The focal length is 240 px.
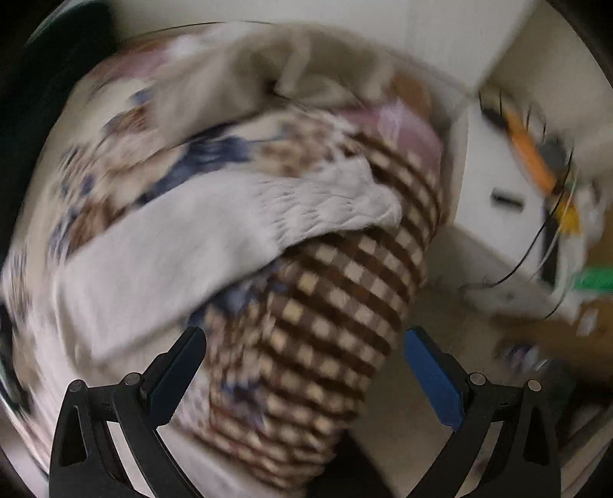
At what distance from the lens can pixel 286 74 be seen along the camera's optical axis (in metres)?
0.22

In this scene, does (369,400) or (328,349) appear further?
(369,400)

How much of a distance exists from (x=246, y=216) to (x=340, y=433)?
0.28 metres

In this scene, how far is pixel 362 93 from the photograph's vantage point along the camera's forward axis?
0.25 metres

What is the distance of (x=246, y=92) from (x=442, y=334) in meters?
0.75

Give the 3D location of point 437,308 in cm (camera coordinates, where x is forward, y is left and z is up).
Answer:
(61.5, -39.6, -14.4)

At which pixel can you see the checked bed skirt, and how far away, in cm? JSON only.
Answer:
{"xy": [325, 325], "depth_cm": 22.8}

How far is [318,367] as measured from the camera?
22.4cm

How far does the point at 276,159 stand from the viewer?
0.796ft

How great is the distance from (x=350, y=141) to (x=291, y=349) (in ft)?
0.77

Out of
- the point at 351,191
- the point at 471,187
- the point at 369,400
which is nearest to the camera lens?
the point at 351,191

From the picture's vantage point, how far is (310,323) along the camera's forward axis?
0.23 m

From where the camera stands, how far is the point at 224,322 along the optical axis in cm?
22.6

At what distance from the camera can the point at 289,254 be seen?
0.23 meters

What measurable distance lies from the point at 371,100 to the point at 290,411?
0.40 metres

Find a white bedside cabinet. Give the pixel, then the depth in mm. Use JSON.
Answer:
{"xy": [494, 222], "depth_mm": 268}

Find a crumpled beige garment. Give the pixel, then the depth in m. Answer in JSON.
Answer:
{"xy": [299, 65], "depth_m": 0.210}

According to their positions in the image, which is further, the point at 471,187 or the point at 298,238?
the point at 471,187

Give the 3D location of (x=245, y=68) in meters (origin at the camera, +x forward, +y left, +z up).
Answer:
(0.209, 0.071, 0.231)

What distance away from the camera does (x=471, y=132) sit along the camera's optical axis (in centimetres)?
28.3
